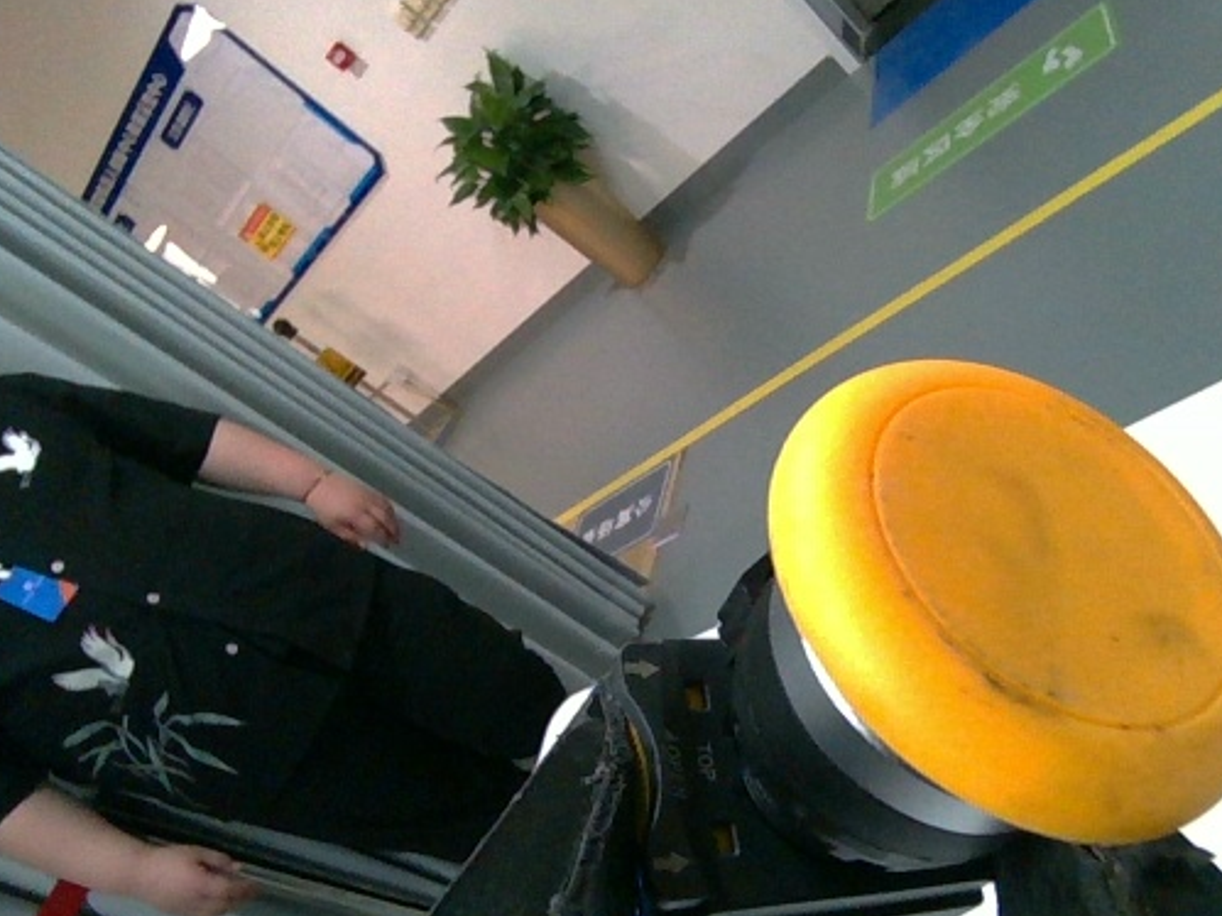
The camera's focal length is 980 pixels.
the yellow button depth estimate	6.7 centimetres.
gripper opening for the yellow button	4.0 centimetres.
